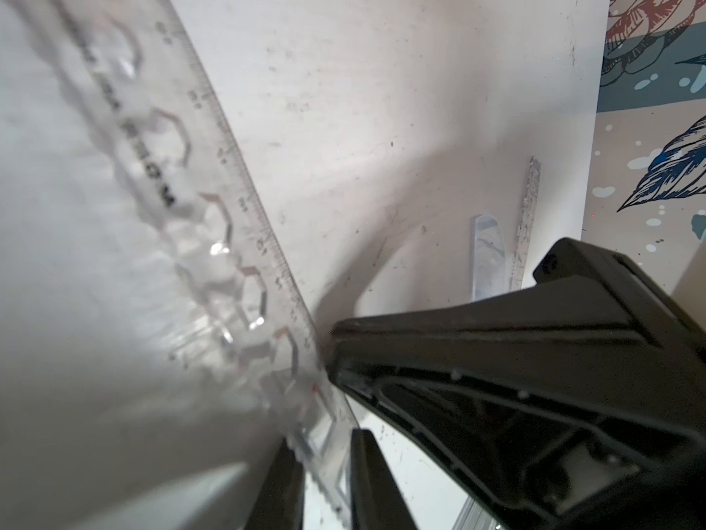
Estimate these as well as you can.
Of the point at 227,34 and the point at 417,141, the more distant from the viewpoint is the point at 417,141.
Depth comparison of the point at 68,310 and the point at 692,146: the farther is the point at 692,146.
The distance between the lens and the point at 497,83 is 178 millimetres.
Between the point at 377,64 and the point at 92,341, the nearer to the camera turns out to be the point at 92,341.
